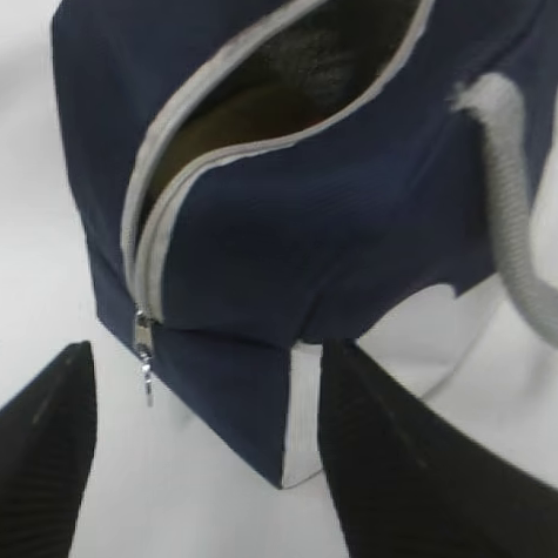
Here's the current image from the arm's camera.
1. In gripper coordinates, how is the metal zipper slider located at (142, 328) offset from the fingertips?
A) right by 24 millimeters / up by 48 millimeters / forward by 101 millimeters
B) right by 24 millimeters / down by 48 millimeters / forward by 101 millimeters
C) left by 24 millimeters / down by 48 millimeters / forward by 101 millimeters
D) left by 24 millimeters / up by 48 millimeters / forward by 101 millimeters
C) left by 24 millimeters / down by 48 millimeters / forward by 101 millimeters
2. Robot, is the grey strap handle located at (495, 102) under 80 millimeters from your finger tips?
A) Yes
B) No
B) No
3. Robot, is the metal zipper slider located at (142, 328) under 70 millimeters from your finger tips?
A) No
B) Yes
A) No
